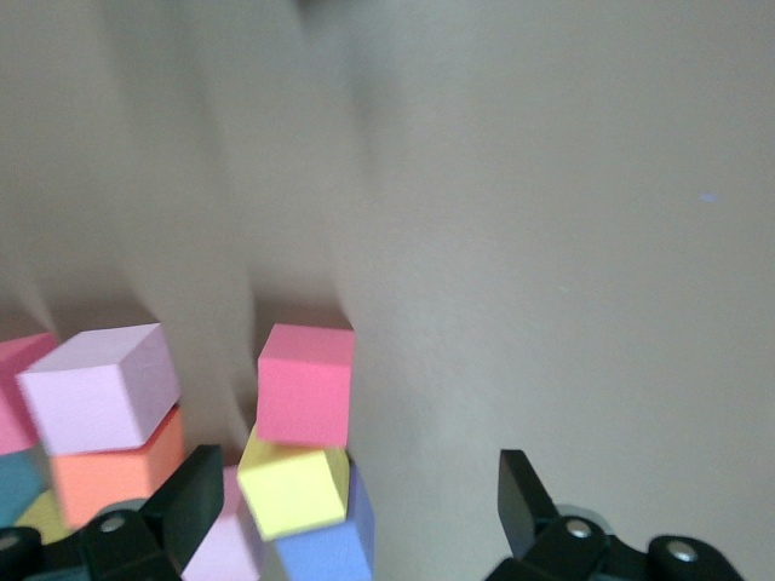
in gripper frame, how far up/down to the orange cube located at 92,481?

2.8 inches down

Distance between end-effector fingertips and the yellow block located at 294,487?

6.3 inches

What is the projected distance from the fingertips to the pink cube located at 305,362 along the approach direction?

4.8 inches

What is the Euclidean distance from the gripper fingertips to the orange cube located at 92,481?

9.4 inches

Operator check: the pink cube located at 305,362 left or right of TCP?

left

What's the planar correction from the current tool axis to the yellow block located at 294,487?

2.1 inches to the left; 2.9 inches down

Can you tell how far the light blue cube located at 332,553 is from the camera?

12.6 inches

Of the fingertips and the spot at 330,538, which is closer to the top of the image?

the fingertips

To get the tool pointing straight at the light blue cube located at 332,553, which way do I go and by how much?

1.2 inches to the left; 5.1 inches down

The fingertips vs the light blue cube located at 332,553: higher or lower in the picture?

higher

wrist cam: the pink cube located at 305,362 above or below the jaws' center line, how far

0.4 inches up

